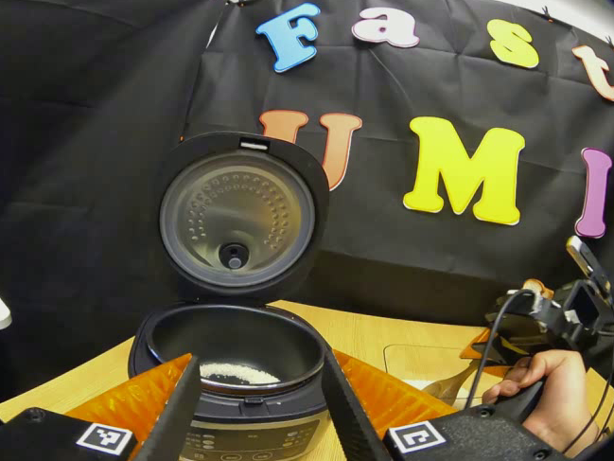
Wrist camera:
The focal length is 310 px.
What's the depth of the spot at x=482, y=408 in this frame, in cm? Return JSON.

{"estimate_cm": 7.2}

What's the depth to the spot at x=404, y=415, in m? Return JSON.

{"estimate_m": 0.083}

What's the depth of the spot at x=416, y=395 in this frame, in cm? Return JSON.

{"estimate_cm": 9.6}

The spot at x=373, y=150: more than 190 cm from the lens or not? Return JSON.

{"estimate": false}

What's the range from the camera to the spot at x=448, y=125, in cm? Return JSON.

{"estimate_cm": 70.7}

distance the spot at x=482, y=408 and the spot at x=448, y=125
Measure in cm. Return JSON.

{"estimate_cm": 81.3}

